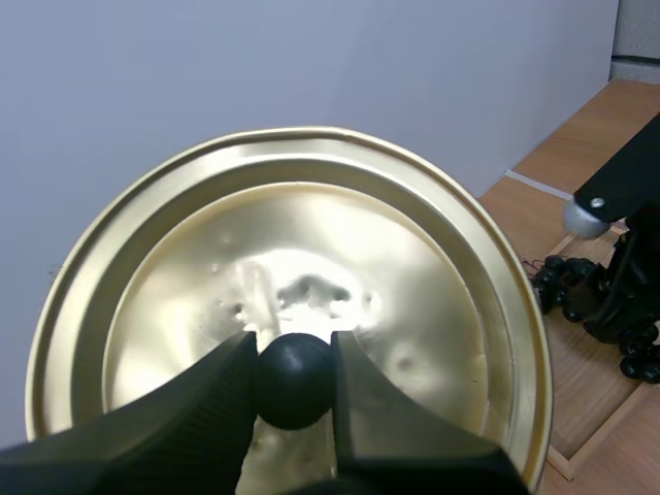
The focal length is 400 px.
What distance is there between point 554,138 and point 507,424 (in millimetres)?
619

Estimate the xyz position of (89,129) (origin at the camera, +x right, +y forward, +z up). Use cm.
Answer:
(-17.9, 28.6, 8.5)

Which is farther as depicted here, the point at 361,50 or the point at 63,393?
the point at 361,50

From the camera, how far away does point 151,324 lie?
0.478 feet

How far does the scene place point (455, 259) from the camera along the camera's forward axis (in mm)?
149

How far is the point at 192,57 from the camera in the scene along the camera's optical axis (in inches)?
11.86

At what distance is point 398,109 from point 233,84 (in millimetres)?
191

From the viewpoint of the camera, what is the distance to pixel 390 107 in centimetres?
43.4

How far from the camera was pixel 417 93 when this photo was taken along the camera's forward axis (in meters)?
0.45

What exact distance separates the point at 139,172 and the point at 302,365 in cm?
27.1

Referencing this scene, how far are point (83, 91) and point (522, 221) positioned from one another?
1.715ft

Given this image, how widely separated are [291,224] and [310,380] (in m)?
0.06

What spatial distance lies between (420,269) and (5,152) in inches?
11.30

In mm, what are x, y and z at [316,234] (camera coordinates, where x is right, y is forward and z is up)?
(-8, 153, 5)

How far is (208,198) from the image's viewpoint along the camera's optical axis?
15.3cm

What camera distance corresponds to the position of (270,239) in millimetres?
152

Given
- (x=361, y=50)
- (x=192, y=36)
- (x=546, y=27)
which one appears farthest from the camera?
(x=546, y=27)

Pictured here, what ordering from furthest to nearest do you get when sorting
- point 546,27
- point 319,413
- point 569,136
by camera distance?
point 569,136 → point 546,27 → point 319,413

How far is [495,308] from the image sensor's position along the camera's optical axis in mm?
141

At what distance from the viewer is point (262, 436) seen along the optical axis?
130mm

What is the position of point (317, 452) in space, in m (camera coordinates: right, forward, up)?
(-0.007, 0.130, -0.067)

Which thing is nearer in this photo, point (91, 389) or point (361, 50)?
point (91, 389)

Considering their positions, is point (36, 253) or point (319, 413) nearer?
point (319, 413)
